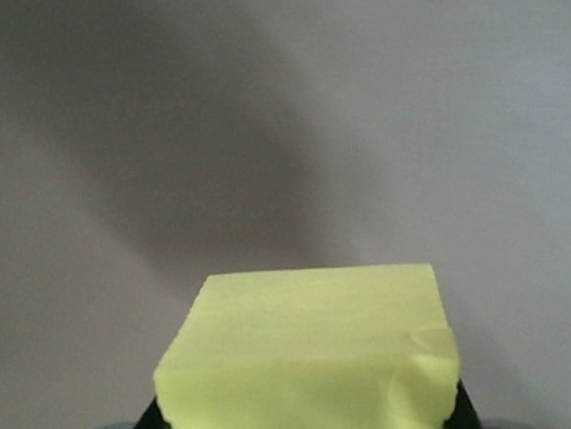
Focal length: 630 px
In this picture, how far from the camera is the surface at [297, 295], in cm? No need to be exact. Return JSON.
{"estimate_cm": 16}
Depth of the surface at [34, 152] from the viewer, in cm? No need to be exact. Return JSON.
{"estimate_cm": 26}
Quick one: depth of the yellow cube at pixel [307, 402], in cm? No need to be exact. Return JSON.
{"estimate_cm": 13}
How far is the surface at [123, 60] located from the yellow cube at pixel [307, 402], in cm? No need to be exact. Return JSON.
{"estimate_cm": 16}
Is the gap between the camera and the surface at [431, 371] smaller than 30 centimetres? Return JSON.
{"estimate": true}
